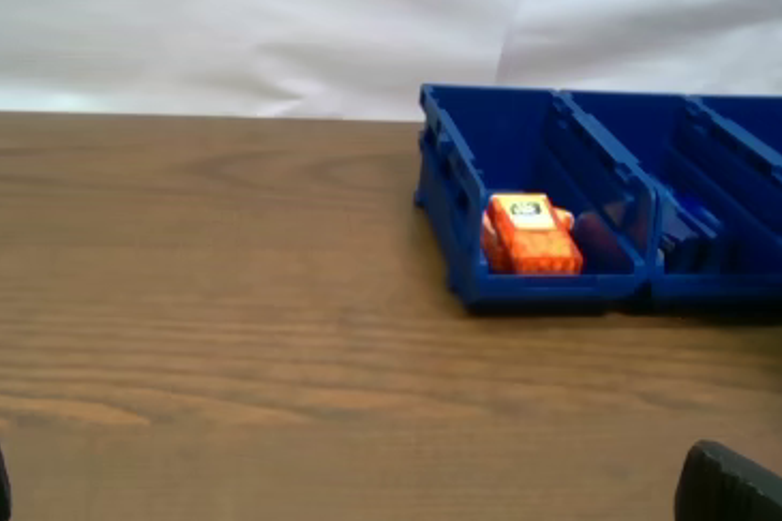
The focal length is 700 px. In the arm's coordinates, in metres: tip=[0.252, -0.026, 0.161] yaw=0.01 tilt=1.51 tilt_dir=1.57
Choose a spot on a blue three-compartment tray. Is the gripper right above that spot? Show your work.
Blue three-compartment tray: at (716, 189)
Where the gripper would land: below the image
Offset right in the image ~ 0.245 m
Offset up in the image ~ 0.356 m
Image right, in the arm's axes = (cos(yaw), sin(yaw)) = (cos(0.01), sin(0.01)) = (1.000, 0.010)
Image up, in the arm's axes = (-sin(yaw), cos(yaw)) = (-0.010, 1.000)
Move = offset right * image right + offset up * image up = 0.245 * (1.000, 0.010) + 0.356 * (-0.010, 1.000) = (0.241, 0.358) m
New position = tip + move = (0.252, -0.026) + (0.241, 0.358) = (0.493, 0.332) m
Length of the move = sqrt(0.241**2 + 0.358**2) = 0.432 m
Lined up (within 0.02 m)? 0.432 >= 0.02, so no
